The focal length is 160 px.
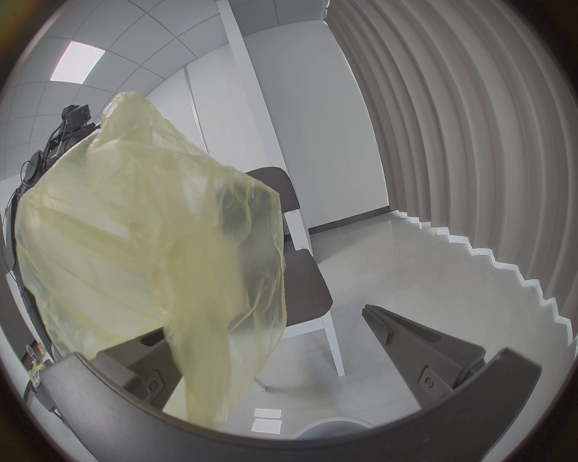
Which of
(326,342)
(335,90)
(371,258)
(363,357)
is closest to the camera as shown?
(363,357)

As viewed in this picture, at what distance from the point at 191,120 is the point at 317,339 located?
2698mm

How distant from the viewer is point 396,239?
1255 mm

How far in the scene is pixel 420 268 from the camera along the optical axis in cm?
83.1

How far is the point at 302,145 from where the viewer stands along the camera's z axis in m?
1.715

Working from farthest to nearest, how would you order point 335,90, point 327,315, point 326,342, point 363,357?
point 335,90 > point 326,342 > point 363,357 > point 327,315

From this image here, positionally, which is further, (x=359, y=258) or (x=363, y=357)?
(x=359, y=258)

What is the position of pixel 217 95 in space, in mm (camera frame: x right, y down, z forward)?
(-937, -1782, 1524)

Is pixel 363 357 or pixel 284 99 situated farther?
pixel 284 99

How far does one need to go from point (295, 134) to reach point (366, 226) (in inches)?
54.09

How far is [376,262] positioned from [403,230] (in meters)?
0.598

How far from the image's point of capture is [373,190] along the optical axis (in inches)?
71.36

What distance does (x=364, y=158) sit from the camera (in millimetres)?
1705

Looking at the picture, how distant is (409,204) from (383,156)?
0.670 m

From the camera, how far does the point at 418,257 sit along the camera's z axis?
3.041 feet

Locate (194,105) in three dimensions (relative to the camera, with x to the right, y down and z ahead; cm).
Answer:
(-129.0, -172.3, 155.9)

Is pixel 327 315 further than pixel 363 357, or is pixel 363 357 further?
pixel 363 357

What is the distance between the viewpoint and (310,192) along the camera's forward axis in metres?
1.878

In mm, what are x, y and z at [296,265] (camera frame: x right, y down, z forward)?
(24, 118, 536)

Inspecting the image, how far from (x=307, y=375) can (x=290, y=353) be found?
0.488 feet

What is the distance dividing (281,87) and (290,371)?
254.7 cm

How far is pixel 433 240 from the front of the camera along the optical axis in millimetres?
1017

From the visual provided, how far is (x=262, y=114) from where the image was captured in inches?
37.99
